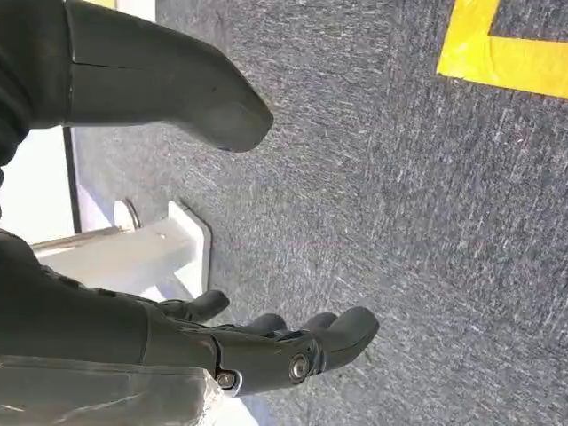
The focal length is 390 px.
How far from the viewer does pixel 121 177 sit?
5.557 ft

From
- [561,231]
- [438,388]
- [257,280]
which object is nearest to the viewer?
[561,231]

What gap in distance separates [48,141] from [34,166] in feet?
0.540

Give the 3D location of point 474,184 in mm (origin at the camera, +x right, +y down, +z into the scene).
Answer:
(281, -43, 579)

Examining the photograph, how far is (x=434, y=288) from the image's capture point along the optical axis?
2.185ft

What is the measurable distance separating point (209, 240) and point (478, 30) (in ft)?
2.980

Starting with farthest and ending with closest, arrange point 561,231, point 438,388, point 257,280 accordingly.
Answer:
1. point 257,280
2. point 438,388
3. point 561,231

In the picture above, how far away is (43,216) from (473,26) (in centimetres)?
246.5

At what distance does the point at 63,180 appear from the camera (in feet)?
7.411

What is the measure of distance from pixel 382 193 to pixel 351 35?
28.7cm

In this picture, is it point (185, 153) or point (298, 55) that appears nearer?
point (298, 55)

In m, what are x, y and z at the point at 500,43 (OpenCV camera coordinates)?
(0.286, -0.225, 0.517)

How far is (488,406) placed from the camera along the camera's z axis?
633mm

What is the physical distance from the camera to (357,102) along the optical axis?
2.317ft

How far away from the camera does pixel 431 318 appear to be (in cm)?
68.1

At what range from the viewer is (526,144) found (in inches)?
20.39

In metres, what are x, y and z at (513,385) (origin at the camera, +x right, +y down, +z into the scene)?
(0.350, 0.264, 0.595)

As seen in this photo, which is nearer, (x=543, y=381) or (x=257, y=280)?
(x=543, y=381)

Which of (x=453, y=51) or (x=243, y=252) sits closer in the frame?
(x=453, y=51)

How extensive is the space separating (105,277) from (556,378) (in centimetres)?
100.4

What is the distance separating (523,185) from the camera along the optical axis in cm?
53.1

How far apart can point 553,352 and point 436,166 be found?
31.0cm

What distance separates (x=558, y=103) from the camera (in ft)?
1.587
